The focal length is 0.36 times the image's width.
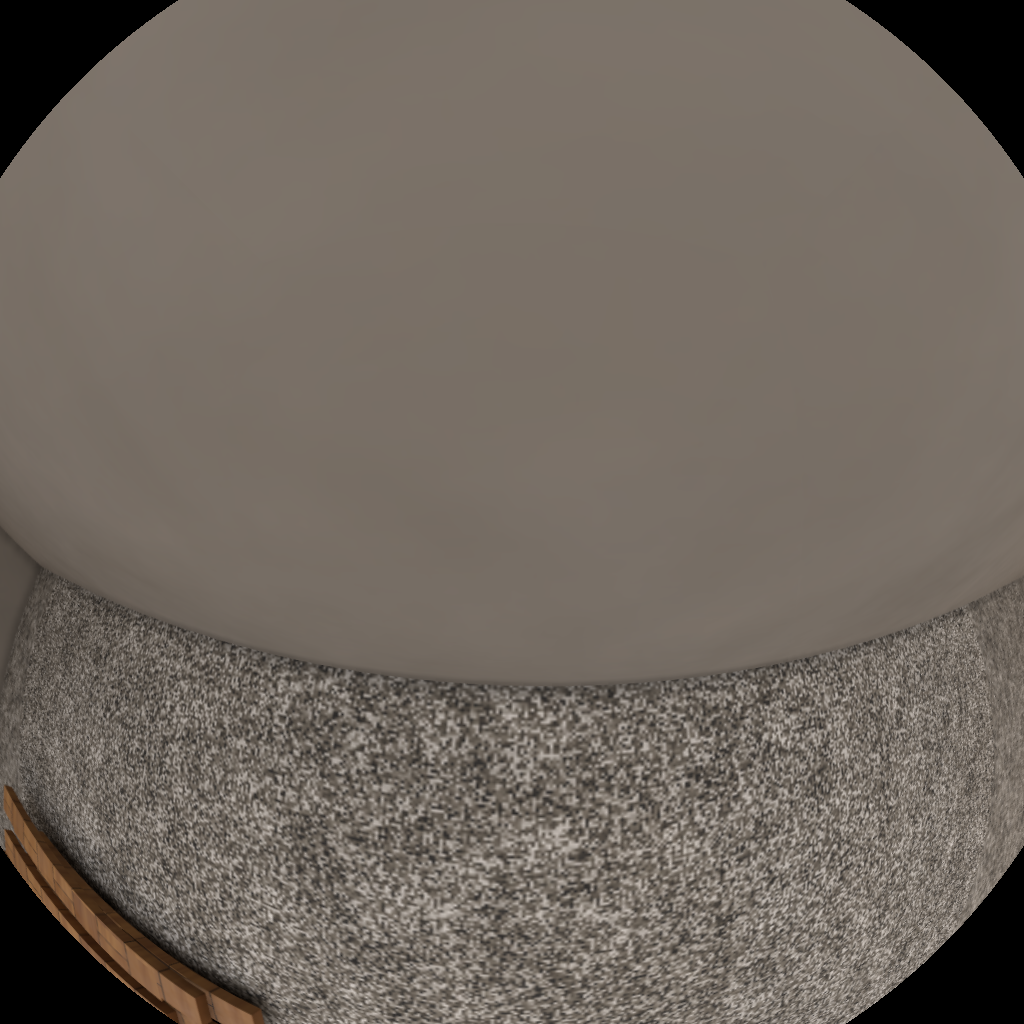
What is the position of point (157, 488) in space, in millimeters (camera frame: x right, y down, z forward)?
(-227, -15, 158)

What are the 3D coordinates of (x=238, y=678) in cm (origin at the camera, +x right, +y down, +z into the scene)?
(-45.0, 27.4, 44.5)

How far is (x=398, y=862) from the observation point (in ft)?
1.010

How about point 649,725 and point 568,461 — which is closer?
point 568,461

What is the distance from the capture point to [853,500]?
0.149 meters

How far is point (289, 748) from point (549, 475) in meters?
0.552

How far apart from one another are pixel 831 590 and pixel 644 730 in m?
0.318

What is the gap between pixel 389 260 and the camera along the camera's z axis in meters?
0.081

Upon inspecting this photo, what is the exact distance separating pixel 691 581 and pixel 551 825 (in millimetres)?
388

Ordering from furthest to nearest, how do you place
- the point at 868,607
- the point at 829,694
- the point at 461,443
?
the point at 829,694, the point at 868,607, the point at 461,443

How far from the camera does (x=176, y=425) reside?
0.398ft

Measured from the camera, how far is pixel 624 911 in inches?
10.21

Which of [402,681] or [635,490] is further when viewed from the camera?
[402,681]

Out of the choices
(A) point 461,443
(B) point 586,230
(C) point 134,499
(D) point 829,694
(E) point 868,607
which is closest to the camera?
(B) point 586,230

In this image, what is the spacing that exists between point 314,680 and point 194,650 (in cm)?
27.9

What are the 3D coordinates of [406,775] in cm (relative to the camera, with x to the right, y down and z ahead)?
(-14.1, 35.1, 39.0)

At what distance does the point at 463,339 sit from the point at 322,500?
11.0 centimetres

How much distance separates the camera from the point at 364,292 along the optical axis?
8.8cm

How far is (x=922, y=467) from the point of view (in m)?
0.121

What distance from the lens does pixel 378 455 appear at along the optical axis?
0.140 m

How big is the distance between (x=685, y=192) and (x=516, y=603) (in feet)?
0.780

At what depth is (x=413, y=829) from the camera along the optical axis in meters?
0.342

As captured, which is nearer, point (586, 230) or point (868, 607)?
point (586, 230)
